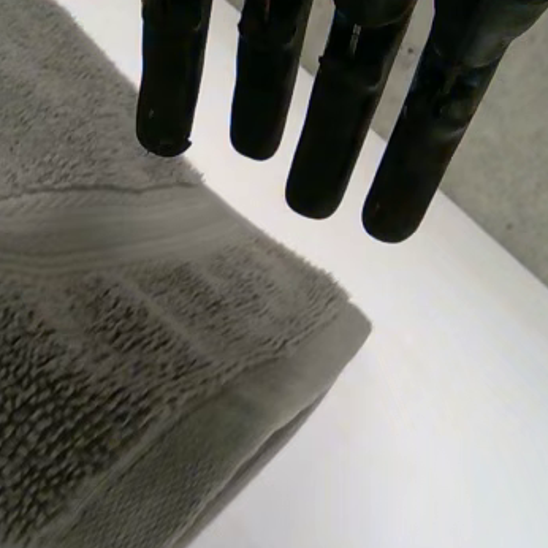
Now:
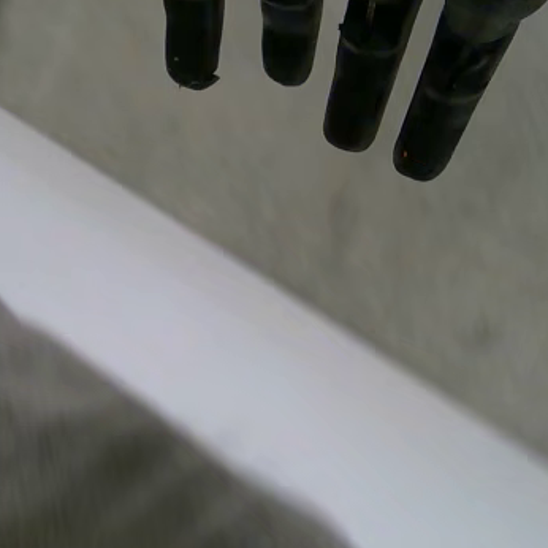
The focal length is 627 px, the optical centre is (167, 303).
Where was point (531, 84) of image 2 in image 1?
out of view
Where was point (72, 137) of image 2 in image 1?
out of view
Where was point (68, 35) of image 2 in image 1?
out of view
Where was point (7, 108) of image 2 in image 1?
out of view
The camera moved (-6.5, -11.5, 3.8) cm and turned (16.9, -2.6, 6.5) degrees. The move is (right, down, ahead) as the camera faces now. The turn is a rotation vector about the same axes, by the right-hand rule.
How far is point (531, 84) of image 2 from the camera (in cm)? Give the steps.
In image 1: out of view, so can't triangulate
Estimated depth ≈ 56.2 cm
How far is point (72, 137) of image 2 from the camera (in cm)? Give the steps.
In image 1: out of view, so can't triangulate
Estimated depth ≈ 84.6 cm
